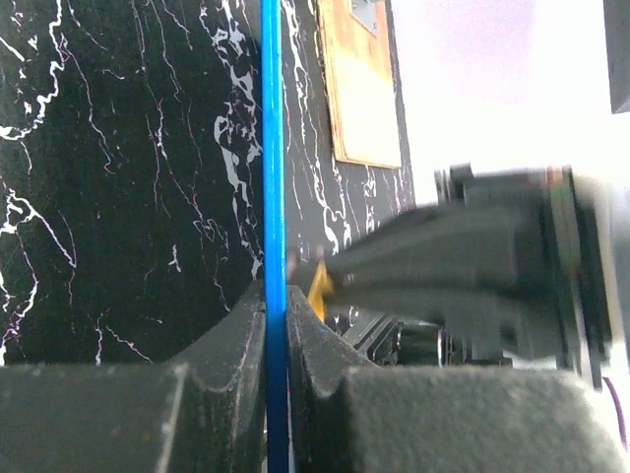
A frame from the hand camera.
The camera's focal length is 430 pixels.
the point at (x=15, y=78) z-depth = 16 centimeters
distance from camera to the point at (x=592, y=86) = 67 centimeters
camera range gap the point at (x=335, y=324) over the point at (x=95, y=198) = 24 centimeters
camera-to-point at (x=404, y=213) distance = 23 centimeters
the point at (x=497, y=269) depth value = 15 centimeters
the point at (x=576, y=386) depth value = 3 centimeters
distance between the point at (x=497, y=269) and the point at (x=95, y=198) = 17 centimeters
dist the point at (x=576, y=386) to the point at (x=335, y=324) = 40 centimeters
